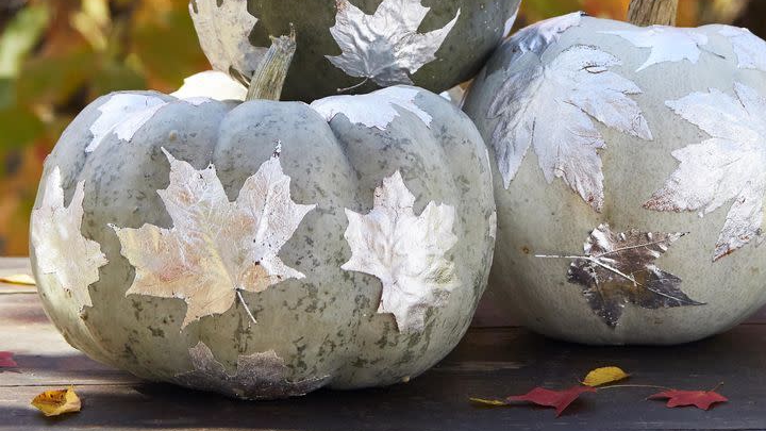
[request] Now find how far the silver maple leaf seen at (x=215, y=239) is from the pumpkin seen at (x=264, y=236).
(A) 0.03 m
(B) 0.10 m
(C) 0.20 m
(D) 0.06 m
[reply] A
[request] Point (x=279, y=10) — depth?
(A) 4.99 m
(B) 2.62 m
(C) 1.38 m
(D) 9.49 m
[reply] C
[request] Estimate depth: the pumpkin seen at (x=264, y=236).
(A) 2.35 m
(B) 1.21 m
(C) 0.62 m
(D) 4.56 m
[reply] B
